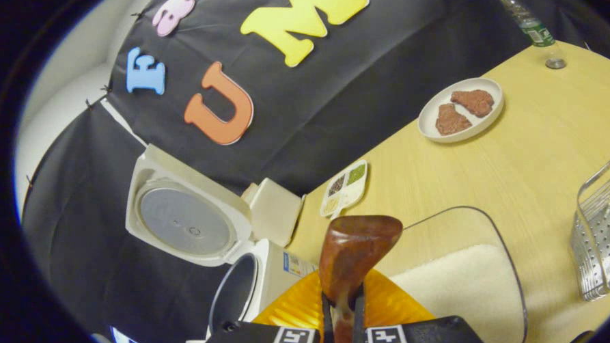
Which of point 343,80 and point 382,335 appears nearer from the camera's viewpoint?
point 382,335

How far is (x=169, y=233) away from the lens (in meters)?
0.359

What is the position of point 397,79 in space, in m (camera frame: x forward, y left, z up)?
(0.552, -0.261, 0.313)

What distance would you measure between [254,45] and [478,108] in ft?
2.244

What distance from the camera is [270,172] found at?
86.8cm

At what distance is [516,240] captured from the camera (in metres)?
0.147

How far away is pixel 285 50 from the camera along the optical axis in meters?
0.597

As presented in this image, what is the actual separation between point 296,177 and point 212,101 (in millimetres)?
476

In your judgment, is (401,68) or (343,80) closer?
(401,68)

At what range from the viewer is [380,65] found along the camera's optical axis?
0.544 metres

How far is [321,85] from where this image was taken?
0.634 metres

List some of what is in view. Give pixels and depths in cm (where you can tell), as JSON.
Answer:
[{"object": "wooden spoon", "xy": [356, 251], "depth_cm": 8.0}, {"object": "clear glass dish", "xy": [481, 231]}, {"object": "bottle", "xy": [529, 26]}, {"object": "plate", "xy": [462, 109], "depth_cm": 38.0}]

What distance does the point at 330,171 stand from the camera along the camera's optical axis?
802 millimetres

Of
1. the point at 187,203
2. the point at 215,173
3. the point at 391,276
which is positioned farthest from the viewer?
the point at 215,173

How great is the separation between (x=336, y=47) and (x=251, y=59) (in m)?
0.285

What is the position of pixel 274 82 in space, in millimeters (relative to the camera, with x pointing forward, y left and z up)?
(666, 108, 331)

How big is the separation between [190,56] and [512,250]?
3.461 ft

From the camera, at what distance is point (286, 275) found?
249mm
